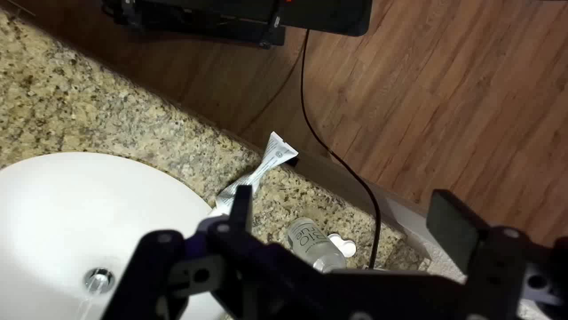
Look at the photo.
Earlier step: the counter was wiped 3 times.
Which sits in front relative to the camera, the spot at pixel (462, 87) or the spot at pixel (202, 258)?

The spot at pixel (202, 258).

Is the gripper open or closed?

It is open.

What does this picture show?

It shows a robot gripper above a speckled bathroom-style counter with a white sink, a tube and a clear bottle, next to a wood-look floor.

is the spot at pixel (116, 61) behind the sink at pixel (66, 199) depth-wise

Yes.

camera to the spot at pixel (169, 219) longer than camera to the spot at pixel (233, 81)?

No.

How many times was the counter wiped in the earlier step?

The counter was wiped 3 times.

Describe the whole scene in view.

A speckled granite-style counter with a white basin set into it runs diagonally across the view, with a crumpled tube and a clear bottle lying on it. A black cable hangs down past the counter's edge, and the floor beyond has a brown wood look. Dark gripper parts fill the bottom of the view, and some black equipment is at the top.

